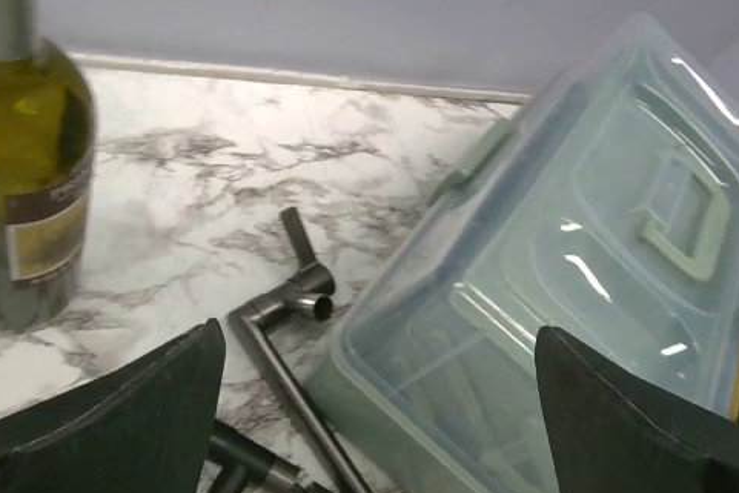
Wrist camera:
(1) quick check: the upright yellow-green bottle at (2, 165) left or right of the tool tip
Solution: left
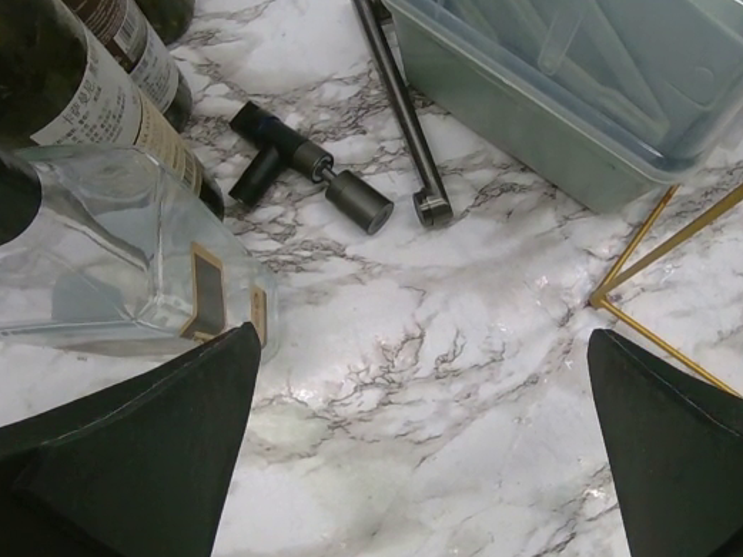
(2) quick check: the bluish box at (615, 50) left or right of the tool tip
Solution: right
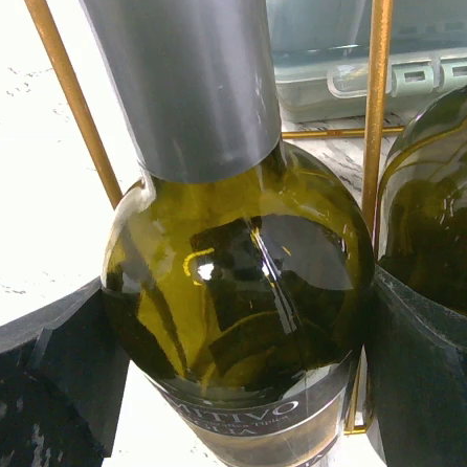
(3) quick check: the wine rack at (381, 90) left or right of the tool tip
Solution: right
